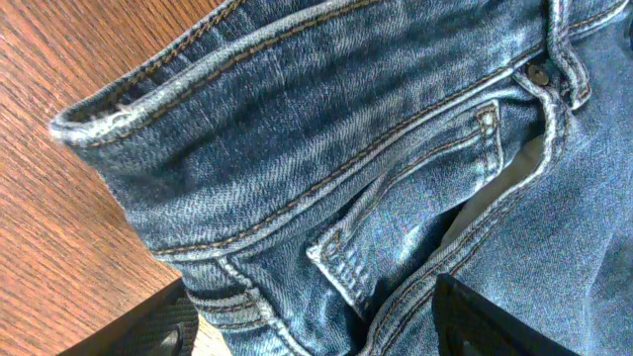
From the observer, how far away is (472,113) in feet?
0.341

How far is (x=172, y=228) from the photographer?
0.065 m

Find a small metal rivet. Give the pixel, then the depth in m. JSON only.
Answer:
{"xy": [536, 72], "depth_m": 0.108}

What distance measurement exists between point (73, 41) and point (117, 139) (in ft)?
0.194

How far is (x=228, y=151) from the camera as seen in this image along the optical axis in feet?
0.213

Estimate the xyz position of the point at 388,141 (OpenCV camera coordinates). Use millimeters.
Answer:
(18, -10, 86)

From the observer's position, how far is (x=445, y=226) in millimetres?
123

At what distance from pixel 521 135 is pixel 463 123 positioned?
28 mm

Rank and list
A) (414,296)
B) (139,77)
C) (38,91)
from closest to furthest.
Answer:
(139,77) < (38,91) < (414,296)

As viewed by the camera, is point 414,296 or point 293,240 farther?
point 414,296

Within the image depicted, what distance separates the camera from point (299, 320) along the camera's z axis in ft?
0.273

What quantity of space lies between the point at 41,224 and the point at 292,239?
0.258ft

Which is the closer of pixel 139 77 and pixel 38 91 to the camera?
pixel 139 77

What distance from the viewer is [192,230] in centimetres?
6.5

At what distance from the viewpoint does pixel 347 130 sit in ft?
0.255

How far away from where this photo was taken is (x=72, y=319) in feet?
0.334

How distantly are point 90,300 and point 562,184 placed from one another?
0.571 feet

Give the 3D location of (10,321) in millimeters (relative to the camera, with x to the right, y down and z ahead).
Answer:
(-94, 43, 97)
